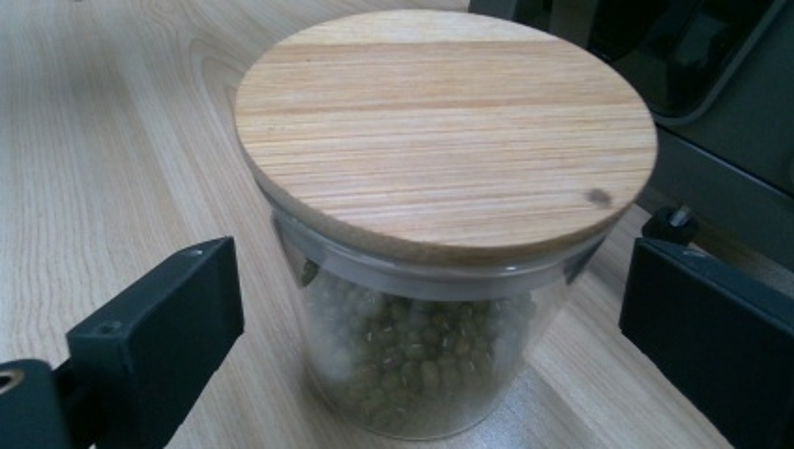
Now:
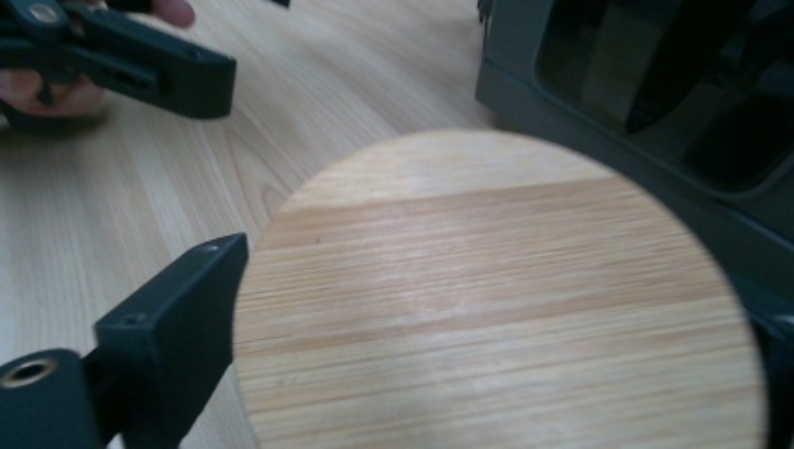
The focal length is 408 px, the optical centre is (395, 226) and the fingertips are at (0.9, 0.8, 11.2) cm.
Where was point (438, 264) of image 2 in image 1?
[407, 76]
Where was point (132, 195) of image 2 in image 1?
[132, 133]
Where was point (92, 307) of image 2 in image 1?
[90, 221]
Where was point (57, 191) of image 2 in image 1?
[60, 128]
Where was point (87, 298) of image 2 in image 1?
[85, 213]
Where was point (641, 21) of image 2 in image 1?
out of view
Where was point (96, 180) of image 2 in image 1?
[99, 120]
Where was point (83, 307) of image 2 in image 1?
[81, 221]
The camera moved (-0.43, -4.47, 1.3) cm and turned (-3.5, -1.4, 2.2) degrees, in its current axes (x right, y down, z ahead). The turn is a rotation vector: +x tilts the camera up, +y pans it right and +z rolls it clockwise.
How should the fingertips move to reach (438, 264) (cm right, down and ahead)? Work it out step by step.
Match in image 1: (407, 76)
Lens distortion: small
Corrected for the turn = (407, 76) rotated by (3.5, 1.4, -2.2) degrees = (411, 46)
Disparity in y = 46 − 264 = -218 px
Pixels from centre = 46 − 226 = -180 px
Depth = (focal length × move down − pixels from centre × move ahead) ÷ disparity = (408 × (-4.47) − (-180) × 1.3) ÷ (-218) = (-1823.76 − (-234)) ÷ (-218) = -1589.76 ÷ (-218) = 7.3 cm
Right of the camera = (x − centre x) × depth ÷ focal length = (438 − 395) × 7.3 ÷ 408 = 0.8 cm
Down from the camera = (y − centre y) × depth ÷ focal length = (264 − 226) × 7.3 ÷ 408 = 0.7 cm
Offset = (right, down, depth) − fingertips = (0.8, 0.7, 7.3) − (0.9, 0.8, 11.2) = (-0.1, -0.1, -3.9) cm
Between the fingers? maybe
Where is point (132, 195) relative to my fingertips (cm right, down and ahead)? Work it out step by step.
Match in image 1: (132, 133)
Lens distortion: small
Corrected for the turn = (132, 133) rotated by (3.5, 1.4, -2.2) degrees = (138, 118)
Disparity in y = 118 − 195 = -77 px
Pixels from centre = 118 − 226 = -108 px
Depth = (focal length × move down − pixels from centre × move ahead) ÷ disparity = (408 × (-4.47) − (-108) × 1.3) ÷ (-77) = (-1823.76 − (-140.4)) ÷ (-77) = -1683.36 ÷ (-77) = 21.9 cm
Right of the camera ≈ -14.3 cm
Down from the camera ≈ -1.6 cm
Offset = (right, down, depth) − fingertips = (-14.3, -1.6, 21.9) − (0.9, 0.8, 11.2) = (-15.2, -2.4, 10.7) cm
Between the fingers? no
